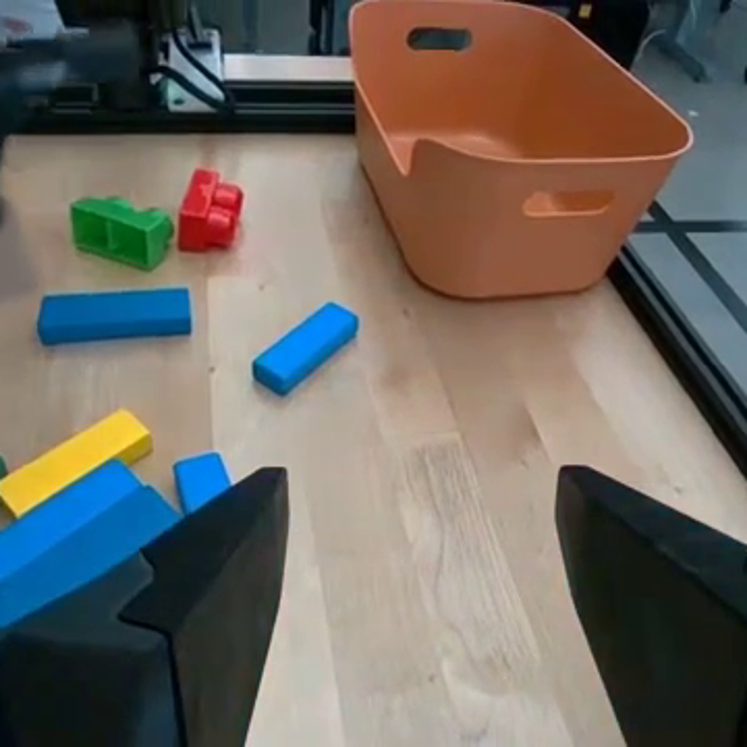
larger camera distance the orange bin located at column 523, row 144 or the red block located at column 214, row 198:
the orange bin
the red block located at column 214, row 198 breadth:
1.6 inches
